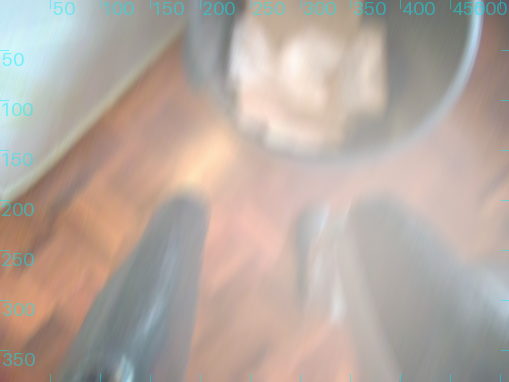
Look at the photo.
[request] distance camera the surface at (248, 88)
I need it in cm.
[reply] In camera coordinates, the surface at (248, 88) has a depth of 40.1 cm.
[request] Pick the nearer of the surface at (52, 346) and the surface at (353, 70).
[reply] Measured from the camera, the closer of the surface at (52, 346) and the surface at (353, 70) is the surface at (353, 70).
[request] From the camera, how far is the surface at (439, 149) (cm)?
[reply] The surface at (439, 149) sits 62.2 cm from the camera.
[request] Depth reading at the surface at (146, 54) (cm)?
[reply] The camera sees the surface at (146, 54) at a depth of 55.9 cm.
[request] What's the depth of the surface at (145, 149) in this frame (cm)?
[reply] The surface at (145, 149) is at a depth of 63.9 cm.
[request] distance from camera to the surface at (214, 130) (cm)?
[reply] Seen from the camera, the surface at (214, 130) lies at a depth of 62.4 cm.
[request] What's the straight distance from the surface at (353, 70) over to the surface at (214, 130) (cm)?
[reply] A straight line from the surface at (353, 70) to the surface at (214, 130) would be 31.0 cm long.
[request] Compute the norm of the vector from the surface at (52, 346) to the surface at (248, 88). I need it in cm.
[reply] A string stretched from the surface at (52, 346) to the surface at (248, 88) would measure 65.8 cm.
